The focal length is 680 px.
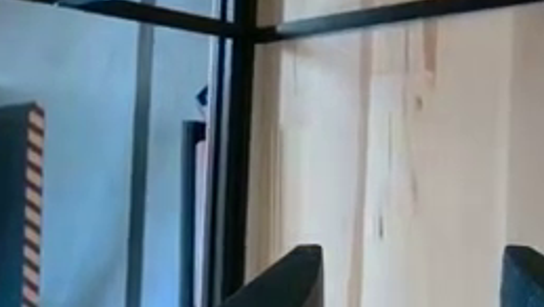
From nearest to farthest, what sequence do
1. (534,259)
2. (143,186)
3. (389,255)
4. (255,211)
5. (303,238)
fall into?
1. (534,259)
2. (389,255)
3. (303,238)
4. (255,211)
5. (143,186)

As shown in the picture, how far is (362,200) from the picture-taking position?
1.290 feet

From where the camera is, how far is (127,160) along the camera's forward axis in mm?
2084

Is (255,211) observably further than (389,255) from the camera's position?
Yes

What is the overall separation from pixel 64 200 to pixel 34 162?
0.728ft

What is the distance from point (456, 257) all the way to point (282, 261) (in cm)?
27.0

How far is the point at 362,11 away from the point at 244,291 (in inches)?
13.15

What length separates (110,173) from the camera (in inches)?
84.27

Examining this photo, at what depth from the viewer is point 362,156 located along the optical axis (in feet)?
1.297

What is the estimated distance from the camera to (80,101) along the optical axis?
2285 mm

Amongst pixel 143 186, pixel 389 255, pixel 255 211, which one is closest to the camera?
pixel 389 255

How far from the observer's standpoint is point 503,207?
331mm

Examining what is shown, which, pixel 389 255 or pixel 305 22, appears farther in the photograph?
pixel 305 22

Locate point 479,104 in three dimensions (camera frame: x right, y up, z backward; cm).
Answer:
(10.8, 2.6, -34.4)

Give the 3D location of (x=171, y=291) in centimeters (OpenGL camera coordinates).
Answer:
(-26.7, -37.5, -189.7)

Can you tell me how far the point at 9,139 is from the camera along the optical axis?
8.456 feet

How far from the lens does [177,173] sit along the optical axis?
1.910 metres

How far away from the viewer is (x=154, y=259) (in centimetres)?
196.0

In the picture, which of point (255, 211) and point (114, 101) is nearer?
point (255, 211)

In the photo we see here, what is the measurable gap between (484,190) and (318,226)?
113 mm

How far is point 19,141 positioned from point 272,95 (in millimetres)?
2243

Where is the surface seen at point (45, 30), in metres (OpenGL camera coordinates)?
(-0.777, 0.426, -2.481)

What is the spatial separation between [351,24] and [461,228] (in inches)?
5.51
